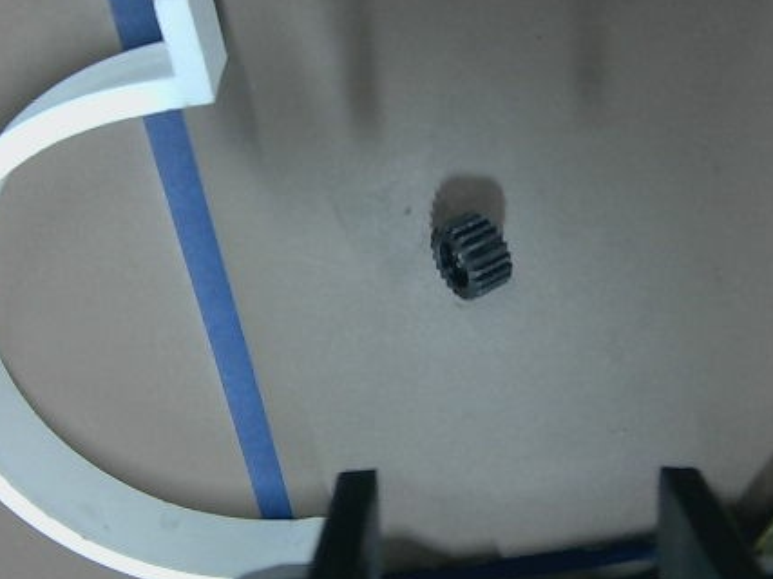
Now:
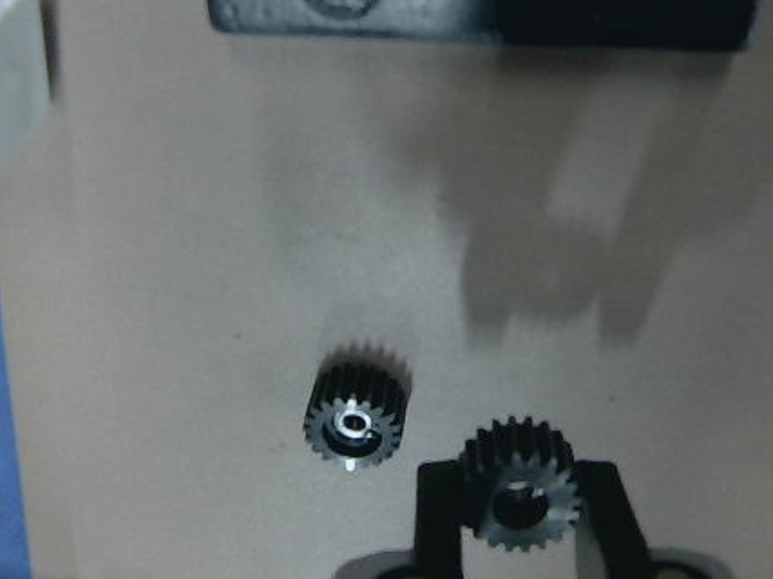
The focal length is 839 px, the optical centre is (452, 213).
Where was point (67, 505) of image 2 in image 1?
[305, 414]
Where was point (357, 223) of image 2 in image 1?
[479, 80]
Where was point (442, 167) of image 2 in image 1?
[532, 11]
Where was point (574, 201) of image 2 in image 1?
[640, 6]
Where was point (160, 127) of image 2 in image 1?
[312, 48]
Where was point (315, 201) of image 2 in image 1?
[443, 72]
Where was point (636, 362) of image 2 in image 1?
[727, 131]
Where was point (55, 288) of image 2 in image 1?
[259, 215]
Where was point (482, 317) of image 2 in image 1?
[595, 131]
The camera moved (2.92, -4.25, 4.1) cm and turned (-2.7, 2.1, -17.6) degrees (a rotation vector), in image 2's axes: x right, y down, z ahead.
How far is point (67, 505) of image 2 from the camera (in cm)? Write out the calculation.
In image 1: (305, 414)
Lens distortion: small
Corrected for the turn = (305, 414) rotated by (2.7, -2.1, 17.6) degrees = (227, 316)
Parallax in y = 316 - 505 = -189 px
Pixels from centre = 316 - 213 = 103 px
Depth = (focal length * move down - pixels from centre * move ahead) / parallax = (839 * (-4.25) - 103 * 4.1) / (-189) = (-3565.75 - 422.3) / (-189) = -3988.05 / (-189) = 21.1 cm
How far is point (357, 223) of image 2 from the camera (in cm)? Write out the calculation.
In image 1: (479, 80)
Lens distortion: small
Corrected for the turn = (479, 80) rotated by (2.7, -2.1, 17.6) degrees = (494, 50)
Parallax in y = 50 - 223 = -173 px
Pixels from centre = 50 - 213 = -163 px
Depth = (focal length * move down - pixels from centre * move ahead) / parallax = (839 * (-4.25) - (-163) * 4.1) / (-173) = (-3565.75 - (-668.3)) / (-173) = -2897.45 / (-173) = 16.7 cm
